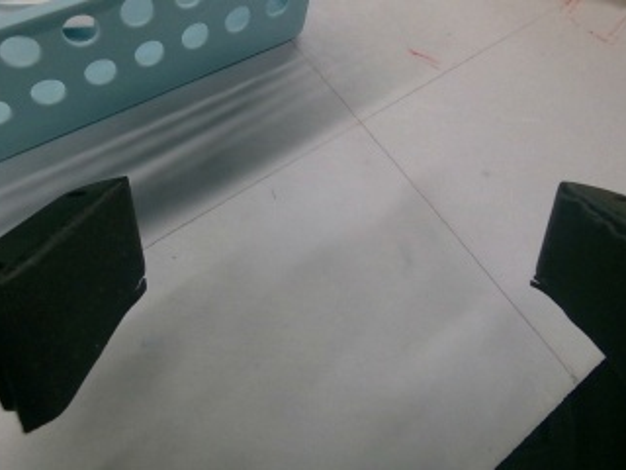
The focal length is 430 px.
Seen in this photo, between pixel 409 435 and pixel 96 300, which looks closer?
pixel 96 300

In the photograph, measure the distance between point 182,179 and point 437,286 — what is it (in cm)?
8.8

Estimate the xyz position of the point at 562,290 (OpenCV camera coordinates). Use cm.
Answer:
(4.9, 1.1, 8.2)

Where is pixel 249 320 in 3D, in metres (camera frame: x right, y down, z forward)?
(-0.019, 0.025, 0.124)

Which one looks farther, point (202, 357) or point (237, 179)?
point (237, 179)

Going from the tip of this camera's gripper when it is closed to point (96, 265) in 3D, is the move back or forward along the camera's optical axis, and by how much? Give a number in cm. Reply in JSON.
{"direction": "back", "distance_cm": 3.4}

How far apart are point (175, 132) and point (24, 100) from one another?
43 millimetres

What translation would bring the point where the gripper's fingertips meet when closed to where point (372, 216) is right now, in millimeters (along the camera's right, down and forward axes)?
(15, -2, 33)

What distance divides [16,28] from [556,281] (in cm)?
12.9

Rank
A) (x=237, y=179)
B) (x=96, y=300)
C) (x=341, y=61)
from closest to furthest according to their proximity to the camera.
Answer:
1. (x=96, y=300)
2. (x=237, y=179)
3. (x=341, y=61)

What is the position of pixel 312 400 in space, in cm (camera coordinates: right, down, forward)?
(0.0, 4.6, 11.8)

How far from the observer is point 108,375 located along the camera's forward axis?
0.374ft

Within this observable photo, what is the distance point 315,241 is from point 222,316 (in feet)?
0.12

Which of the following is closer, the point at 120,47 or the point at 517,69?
the point at 120,47

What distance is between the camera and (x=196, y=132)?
5.67 inches

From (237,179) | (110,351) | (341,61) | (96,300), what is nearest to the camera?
(96,300)

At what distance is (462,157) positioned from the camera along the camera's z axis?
0.15 metres

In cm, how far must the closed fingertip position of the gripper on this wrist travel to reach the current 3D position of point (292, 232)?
3.0

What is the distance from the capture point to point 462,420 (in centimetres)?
12.1

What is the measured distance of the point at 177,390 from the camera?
0.12 meters

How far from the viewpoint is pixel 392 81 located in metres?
0.16

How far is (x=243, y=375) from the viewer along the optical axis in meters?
0.12

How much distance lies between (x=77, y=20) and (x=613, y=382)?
0.598ft

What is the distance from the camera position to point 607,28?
187mm

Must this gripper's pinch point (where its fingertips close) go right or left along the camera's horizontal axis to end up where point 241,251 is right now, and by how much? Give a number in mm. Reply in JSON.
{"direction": "left", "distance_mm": 26}

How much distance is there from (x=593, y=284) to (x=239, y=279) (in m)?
0.09

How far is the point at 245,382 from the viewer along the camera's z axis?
4.63 inches
